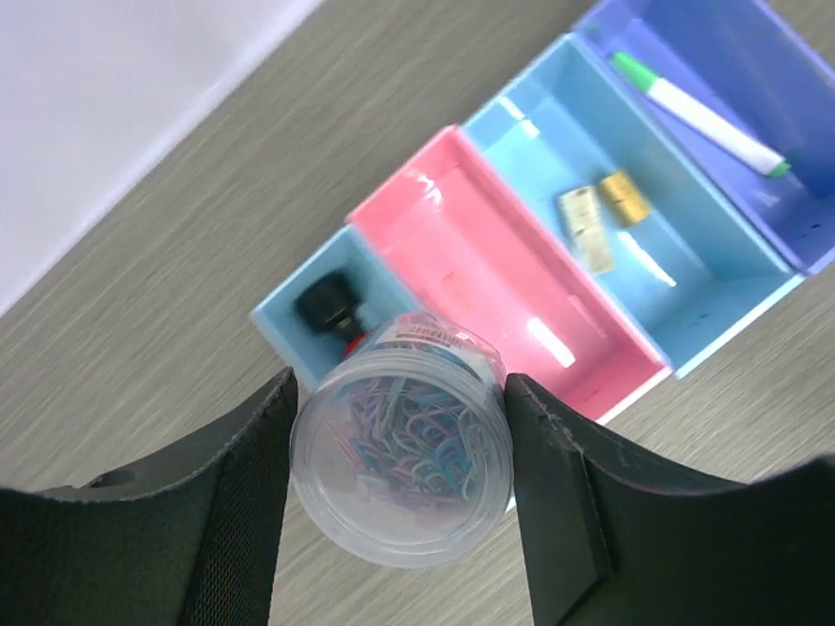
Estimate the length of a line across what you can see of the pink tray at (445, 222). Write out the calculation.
Physical size ≈ 16.6 cm
Edges: (399, 170), (616, 412)
Apparent size = √((616 - 399)² + (412 - 170)²) = 325 px
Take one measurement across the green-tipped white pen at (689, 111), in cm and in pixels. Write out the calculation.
Physical size ≈ 12.0 cm
Edges: (611, 60), (784, 173)
Apparent size = √((784 - 611)² + (173 - 60)²) = 207 px
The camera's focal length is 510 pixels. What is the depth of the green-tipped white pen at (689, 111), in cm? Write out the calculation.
Distance from the camera = focal length · physical size / apparent size = 510 · 12.0 / 207 = 29.6 cm
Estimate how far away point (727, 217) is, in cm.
25.0
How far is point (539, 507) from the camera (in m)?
0.109
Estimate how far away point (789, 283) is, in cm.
24.0
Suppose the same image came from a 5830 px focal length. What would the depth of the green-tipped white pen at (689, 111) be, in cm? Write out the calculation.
Distance from the camera = focal length · physical size / apparent size = 5830 · 12.0 / 207 = 338.0 cm
